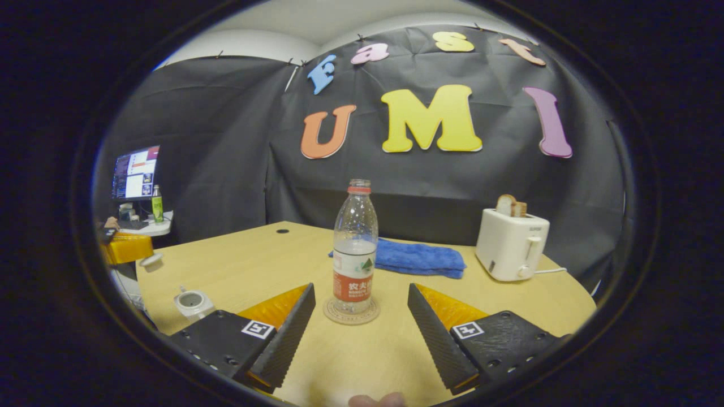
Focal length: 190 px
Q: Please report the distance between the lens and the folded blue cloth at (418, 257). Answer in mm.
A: Approximately 444 millimeters.
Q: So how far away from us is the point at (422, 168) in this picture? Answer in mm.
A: Approximately 582 millimeters.
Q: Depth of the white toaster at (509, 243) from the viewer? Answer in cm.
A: Approximately 27.7 centimeters.
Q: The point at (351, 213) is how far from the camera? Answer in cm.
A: Approximately 21.9 centimeters.
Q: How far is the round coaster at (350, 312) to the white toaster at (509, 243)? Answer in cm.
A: Approximately 33.9 centimeters.
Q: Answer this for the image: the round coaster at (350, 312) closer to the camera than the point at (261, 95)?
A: Yes.
